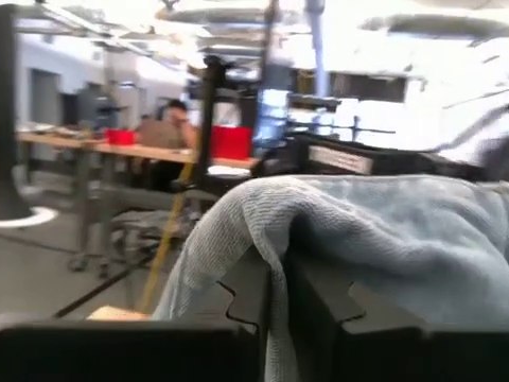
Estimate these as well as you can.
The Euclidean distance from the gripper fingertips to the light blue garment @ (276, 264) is 21 mm.
